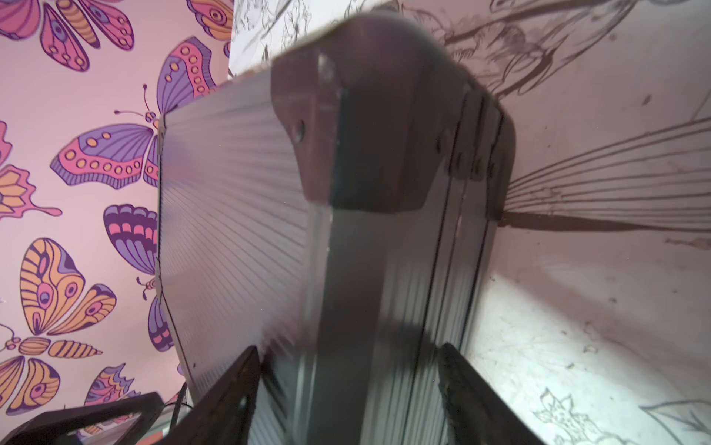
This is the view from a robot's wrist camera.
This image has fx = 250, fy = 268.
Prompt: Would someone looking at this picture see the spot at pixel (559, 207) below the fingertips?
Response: no

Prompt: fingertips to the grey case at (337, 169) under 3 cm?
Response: no

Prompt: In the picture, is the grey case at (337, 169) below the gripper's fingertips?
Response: no

